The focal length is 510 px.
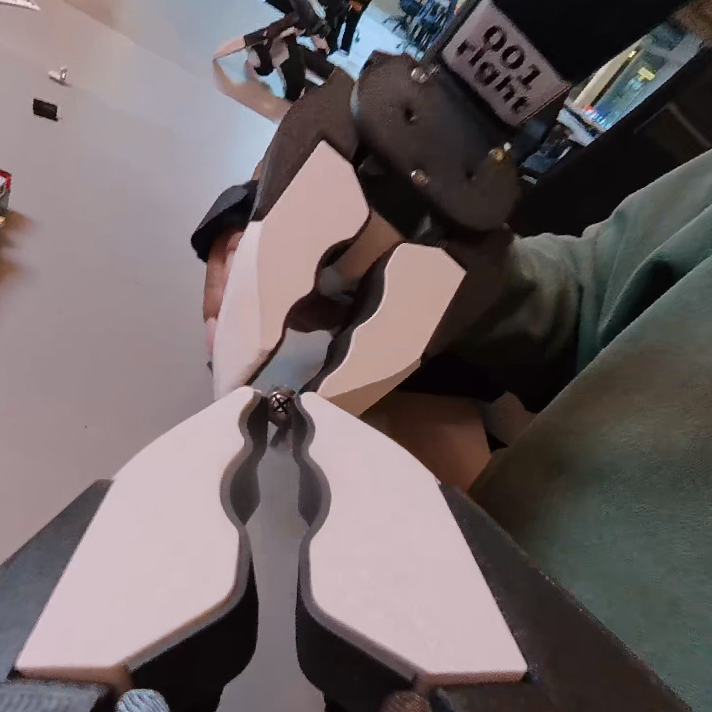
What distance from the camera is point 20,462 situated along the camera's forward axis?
172mm

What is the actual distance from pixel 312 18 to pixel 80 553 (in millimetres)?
1001

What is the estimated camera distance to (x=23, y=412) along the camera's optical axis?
18.8 centimetres

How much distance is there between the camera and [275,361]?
1.003ft

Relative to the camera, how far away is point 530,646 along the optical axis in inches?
2.57

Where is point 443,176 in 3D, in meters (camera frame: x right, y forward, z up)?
(0.028, 0.197, 0.059)

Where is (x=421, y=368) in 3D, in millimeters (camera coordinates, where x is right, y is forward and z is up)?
(41, 362, -13)

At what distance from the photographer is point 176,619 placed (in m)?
0.061

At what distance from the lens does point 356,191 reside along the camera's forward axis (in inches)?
7.09

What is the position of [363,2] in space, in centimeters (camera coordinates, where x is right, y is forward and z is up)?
(-0.8, 259.7, 153.8)

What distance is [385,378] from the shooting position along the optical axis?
0.163 meters

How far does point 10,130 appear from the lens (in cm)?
33.1

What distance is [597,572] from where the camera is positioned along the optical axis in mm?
209
